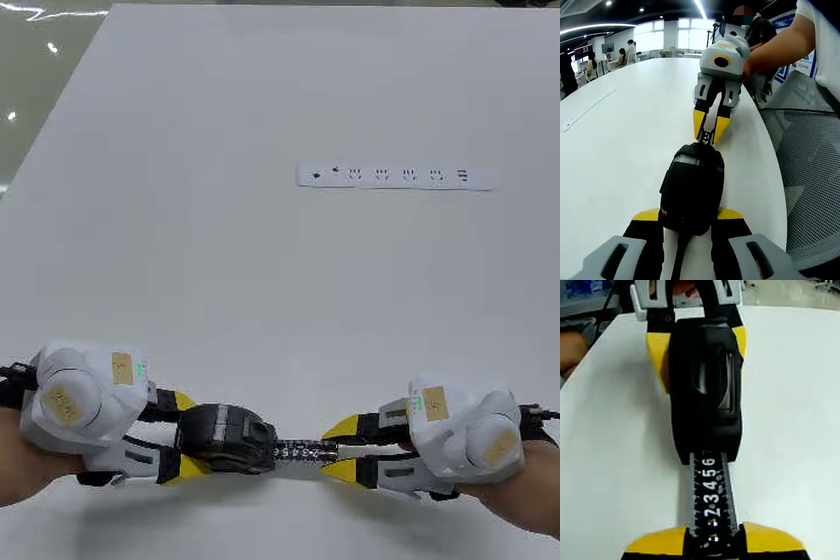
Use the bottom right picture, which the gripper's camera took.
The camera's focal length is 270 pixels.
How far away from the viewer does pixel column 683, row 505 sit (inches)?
6.4 in or so.

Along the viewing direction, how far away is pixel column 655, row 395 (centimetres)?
That's 25.9 cm.

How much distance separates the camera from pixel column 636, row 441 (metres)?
It's roughly 0.209 m from the lens.

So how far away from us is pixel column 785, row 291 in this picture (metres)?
About 3.673 m from the camera.

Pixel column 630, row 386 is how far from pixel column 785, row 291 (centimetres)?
Close to 418.4 cm.

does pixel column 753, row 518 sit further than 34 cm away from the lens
No.

